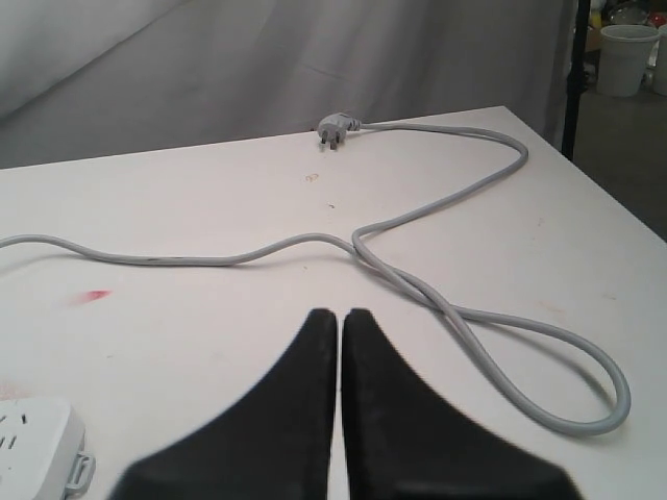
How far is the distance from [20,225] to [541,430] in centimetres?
50.9

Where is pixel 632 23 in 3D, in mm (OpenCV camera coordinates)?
(1450, -993, 2508)

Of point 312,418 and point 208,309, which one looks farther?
point 208,309

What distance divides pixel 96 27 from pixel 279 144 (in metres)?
0.400

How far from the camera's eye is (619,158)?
1.939 metres

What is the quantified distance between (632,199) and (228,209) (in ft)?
5.296

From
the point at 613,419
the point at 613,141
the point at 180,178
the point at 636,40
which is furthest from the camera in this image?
the point at 636,40

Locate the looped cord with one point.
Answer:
[447,306]

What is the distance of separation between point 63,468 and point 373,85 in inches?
31.78

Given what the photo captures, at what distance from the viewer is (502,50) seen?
3.112 ft

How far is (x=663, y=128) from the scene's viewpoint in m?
2.112

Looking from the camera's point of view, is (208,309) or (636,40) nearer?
(208,309)

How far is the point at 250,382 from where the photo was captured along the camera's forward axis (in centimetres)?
33.6

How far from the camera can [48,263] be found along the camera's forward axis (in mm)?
471

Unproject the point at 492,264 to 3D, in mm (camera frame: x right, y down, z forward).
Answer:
(130, 29, 419)

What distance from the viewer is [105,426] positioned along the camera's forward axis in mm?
317

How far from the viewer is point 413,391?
0.080m

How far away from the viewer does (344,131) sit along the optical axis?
637mm
